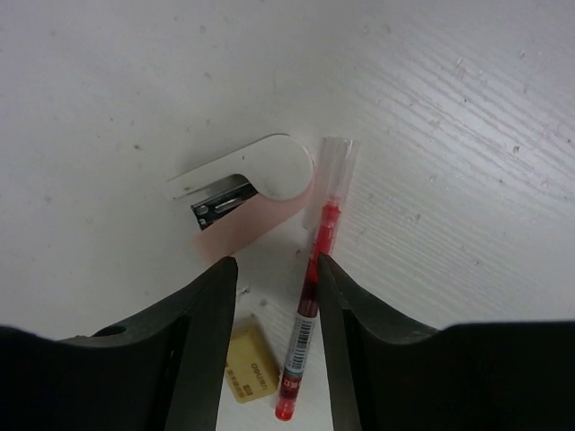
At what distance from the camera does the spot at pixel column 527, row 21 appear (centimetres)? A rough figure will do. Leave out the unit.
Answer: 15
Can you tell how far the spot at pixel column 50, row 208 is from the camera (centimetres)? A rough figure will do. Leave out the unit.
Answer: 18
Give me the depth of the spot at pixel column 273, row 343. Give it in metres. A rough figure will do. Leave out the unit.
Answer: 0.18
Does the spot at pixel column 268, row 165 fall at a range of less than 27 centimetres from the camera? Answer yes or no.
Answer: yes
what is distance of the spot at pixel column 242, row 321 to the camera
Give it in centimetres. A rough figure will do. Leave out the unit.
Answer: 18
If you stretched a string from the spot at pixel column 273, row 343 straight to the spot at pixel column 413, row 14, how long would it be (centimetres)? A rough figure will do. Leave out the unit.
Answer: 17
